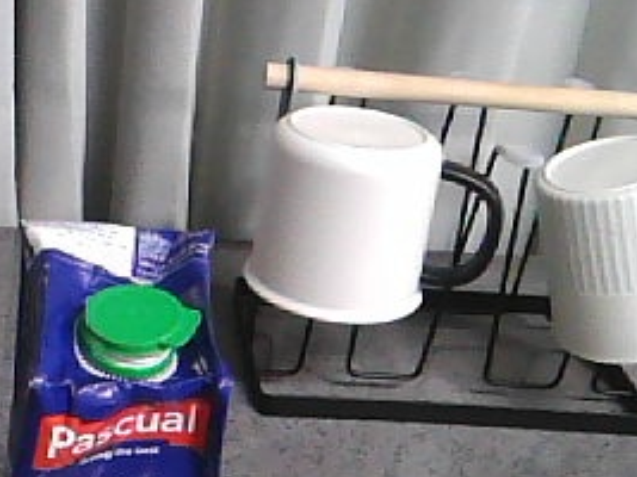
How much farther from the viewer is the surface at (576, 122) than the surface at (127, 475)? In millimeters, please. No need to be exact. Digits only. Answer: 311
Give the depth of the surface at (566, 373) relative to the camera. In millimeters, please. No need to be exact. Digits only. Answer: 722
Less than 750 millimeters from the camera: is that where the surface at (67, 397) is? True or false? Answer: True.
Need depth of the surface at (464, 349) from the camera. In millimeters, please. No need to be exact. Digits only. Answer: 723
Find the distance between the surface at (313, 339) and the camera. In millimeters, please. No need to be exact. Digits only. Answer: 705
